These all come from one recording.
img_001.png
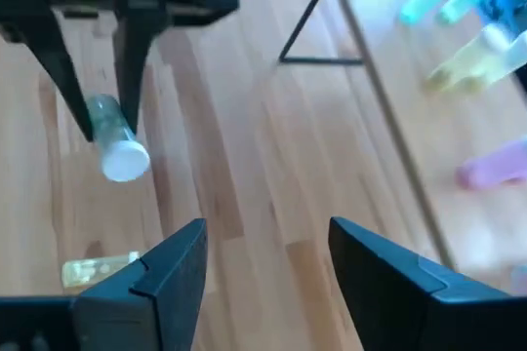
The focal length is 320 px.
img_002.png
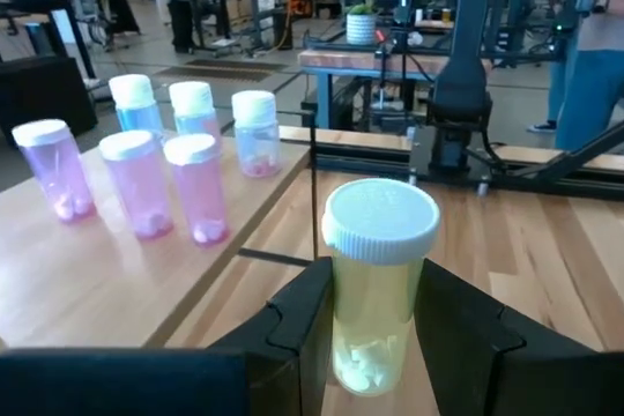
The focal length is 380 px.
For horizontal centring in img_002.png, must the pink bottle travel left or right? Right
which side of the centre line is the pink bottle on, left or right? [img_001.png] Right
